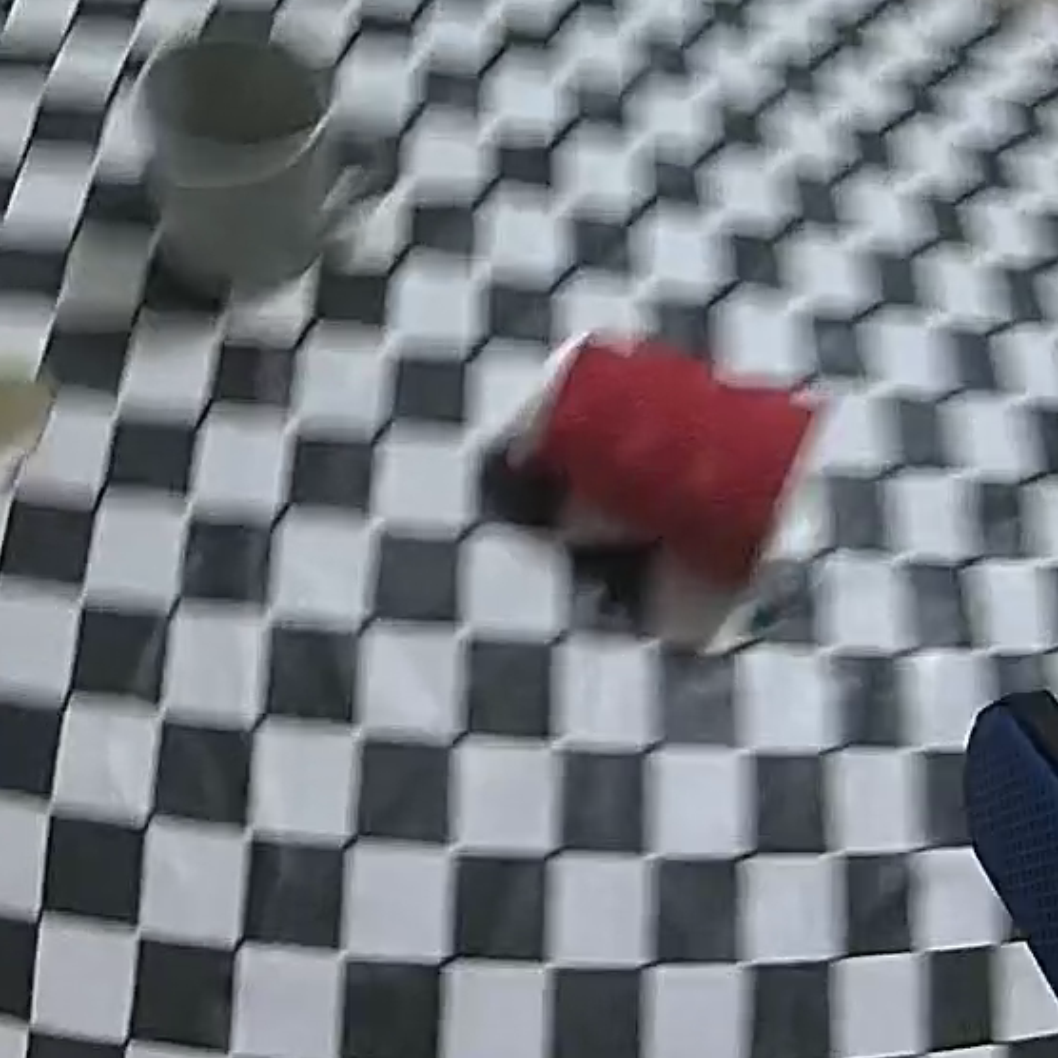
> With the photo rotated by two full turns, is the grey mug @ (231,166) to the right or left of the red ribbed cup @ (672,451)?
Left
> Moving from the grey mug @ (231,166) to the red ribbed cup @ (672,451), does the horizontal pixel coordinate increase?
Yes
